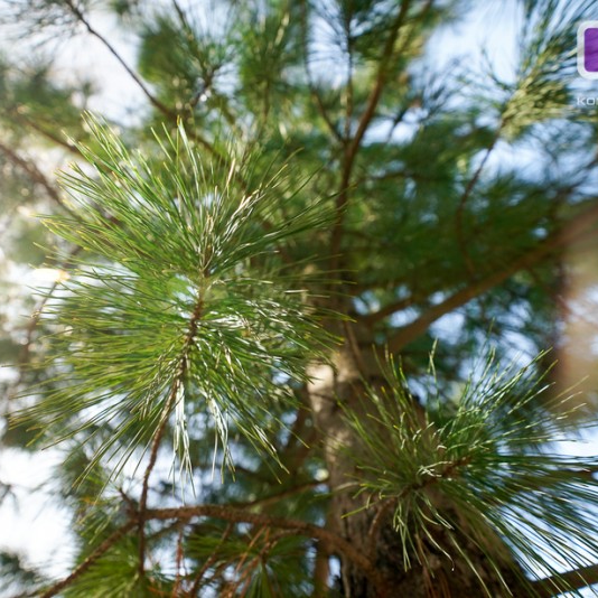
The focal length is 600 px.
i need the depth for the pine branch at (165, 418)
[inches] Answer in JSON.
Answer:
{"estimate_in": 15.6}
